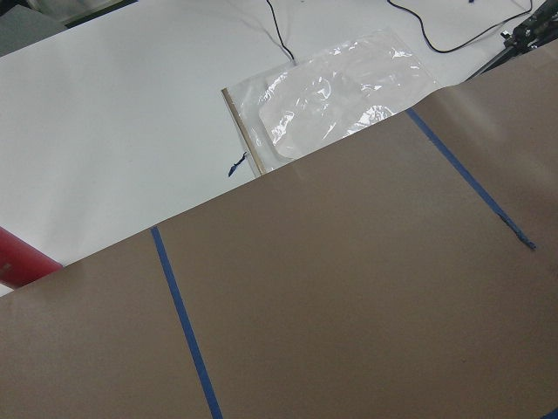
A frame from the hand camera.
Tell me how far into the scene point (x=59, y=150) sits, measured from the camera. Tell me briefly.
Relative to the camera, point (x=59, y=150) sits at a depth of 78.9 centimeters.

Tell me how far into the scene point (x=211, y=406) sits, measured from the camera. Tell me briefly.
Relative to the camera, point (x=211, y=406) sits at a depth of 44.2 centimeters.

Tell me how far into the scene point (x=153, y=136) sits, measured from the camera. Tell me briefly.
Relative to the camera, point (x=153, y=136) sits at a depth of 77.8 centimeters.

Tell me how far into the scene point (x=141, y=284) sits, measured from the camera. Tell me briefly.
Relative to the camera, point (x=141, y=284) sits at a depth of 52.3 centimeters.

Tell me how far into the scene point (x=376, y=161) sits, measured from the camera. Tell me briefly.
Relative to the camera, point (x=376, y=161) sits at a depth of 56.3 centimeters.

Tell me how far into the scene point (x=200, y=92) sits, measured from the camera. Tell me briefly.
Relative to the camera, point (x=200, y=92) sits at a depth of 81.8 centimeters.

